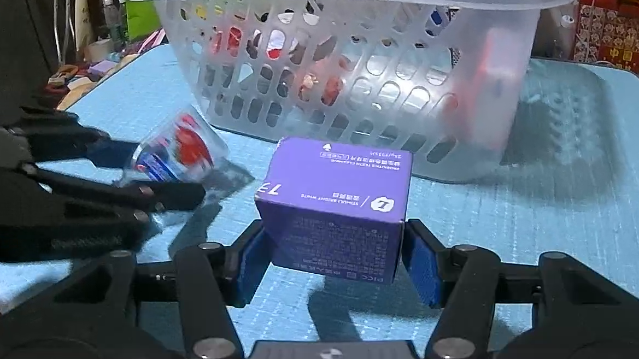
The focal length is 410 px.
Determine the physical width of the purple box. Answer in centimeters. Leave out the unit.
4.6
Give me the depth of the basket. Answer in centimeters. Leave out the unit.
18.7
Tell me the distance between the camera and the purple box. Answer in centimeters. Leave out the unit.
12.3
